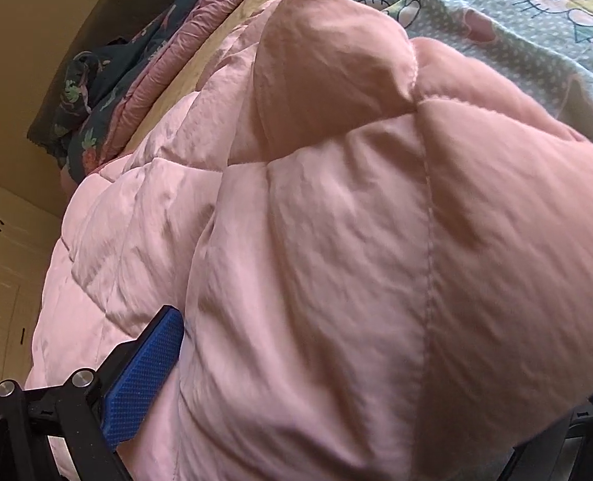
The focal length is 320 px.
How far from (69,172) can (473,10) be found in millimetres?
1562

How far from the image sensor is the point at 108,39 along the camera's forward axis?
4.283 ft

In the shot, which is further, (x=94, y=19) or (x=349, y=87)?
(x=94, y=19)

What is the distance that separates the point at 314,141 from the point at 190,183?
61 millimetres

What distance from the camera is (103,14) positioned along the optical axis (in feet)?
3.987

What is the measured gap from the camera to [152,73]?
880 mm

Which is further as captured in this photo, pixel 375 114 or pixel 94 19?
pixel 94 19

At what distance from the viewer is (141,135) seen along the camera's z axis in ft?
2.801

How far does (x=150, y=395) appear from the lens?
8.4 cm

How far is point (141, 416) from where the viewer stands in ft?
0.254

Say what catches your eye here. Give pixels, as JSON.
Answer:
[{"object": "cartoon-cat sheet", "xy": [579, 10]}]

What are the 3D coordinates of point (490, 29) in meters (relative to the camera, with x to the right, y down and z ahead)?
(0.111, -0.121, 0.130)

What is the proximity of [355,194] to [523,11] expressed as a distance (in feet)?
0.637

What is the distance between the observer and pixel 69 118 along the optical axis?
108.5 centimetres

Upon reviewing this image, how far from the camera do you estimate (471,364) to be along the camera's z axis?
0.126 ft

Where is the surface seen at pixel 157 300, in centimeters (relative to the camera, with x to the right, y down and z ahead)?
(-5.1, 2.2, 10.9)

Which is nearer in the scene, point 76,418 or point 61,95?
point 76,418
